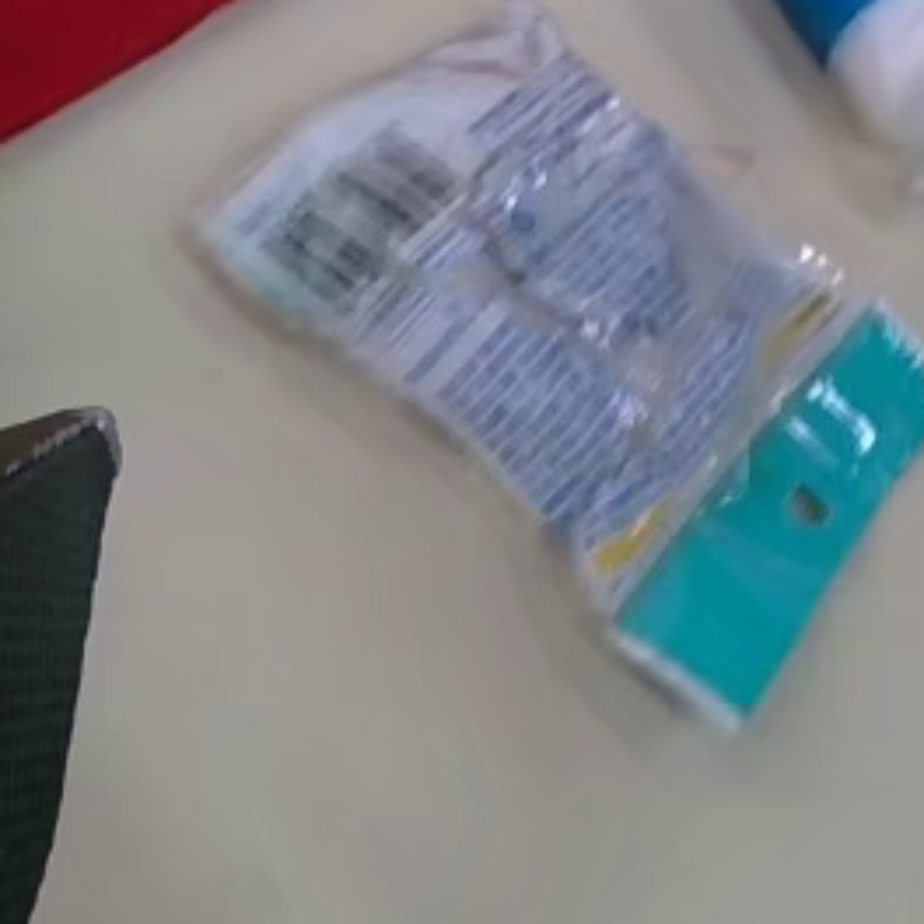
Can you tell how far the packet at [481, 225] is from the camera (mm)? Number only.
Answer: 195
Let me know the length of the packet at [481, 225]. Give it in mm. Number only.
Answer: 95
